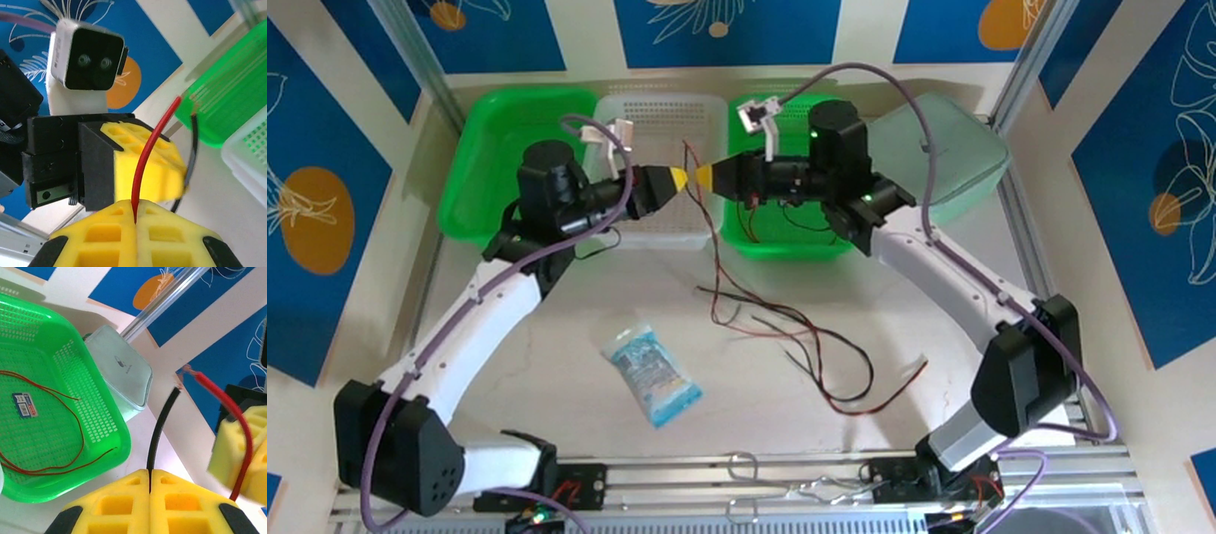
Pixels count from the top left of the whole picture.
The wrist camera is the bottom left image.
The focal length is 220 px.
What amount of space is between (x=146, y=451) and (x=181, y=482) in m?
0.57

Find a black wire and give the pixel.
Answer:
[160,428]

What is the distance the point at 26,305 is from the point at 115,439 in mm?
328

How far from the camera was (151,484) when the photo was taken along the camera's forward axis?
0.253ft

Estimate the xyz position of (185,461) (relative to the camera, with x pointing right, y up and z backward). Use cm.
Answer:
(19.7, -22.8, -81.6)

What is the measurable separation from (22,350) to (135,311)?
0.43 m

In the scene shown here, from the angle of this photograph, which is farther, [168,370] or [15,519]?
[168,370]

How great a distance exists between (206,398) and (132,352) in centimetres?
29.9

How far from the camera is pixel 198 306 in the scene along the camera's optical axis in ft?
2.39

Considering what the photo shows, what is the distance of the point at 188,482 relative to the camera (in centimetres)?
7.7

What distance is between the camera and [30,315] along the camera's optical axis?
1.540ft

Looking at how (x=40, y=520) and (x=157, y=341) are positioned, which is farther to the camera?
(x=157, y=341)

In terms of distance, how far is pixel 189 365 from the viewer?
30.21 inches

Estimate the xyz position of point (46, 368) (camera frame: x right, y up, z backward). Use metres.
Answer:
(-0.204, 0.075, -0.525)

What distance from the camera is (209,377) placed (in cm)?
73.6

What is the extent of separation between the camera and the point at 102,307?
674mm

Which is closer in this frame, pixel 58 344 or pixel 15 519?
pixel 15 519

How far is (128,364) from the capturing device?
0.65 m
